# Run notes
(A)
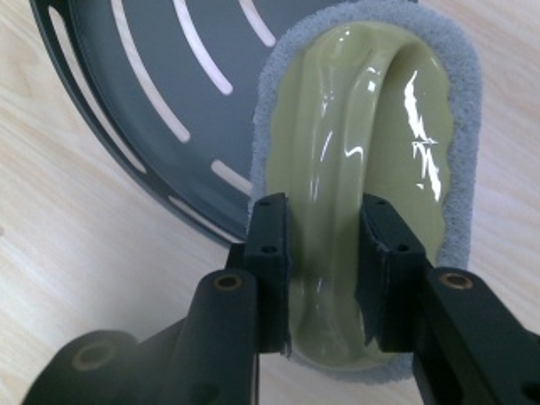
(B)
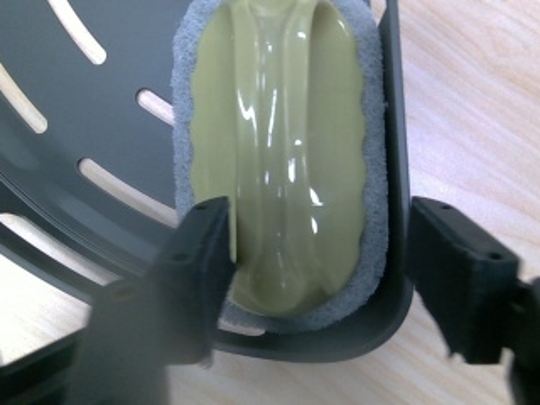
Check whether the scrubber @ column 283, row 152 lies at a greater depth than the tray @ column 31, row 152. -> no
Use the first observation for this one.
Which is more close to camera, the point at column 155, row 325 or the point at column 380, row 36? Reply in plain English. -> That would be the point at column 380, row 36.
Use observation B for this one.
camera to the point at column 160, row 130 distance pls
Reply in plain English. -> Approximately 16.6 cm.
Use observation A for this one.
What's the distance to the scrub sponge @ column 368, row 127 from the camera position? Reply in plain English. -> It's 10.3 cm away.
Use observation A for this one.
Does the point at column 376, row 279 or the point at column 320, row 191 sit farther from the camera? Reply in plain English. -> The more distant is the point at column 320, row 191.
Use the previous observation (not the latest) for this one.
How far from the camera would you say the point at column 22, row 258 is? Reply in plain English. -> Maybe 25.6 cm.
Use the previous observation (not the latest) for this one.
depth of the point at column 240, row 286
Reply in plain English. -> It's about 7.1 cm away.
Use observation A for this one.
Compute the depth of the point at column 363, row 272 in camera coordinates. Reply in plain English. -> The camera is 9.1 cm from the point at column 363, row 272.
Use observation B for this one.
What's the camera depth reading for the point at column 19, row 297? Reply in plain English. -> I'd estimate 17.4 cm.
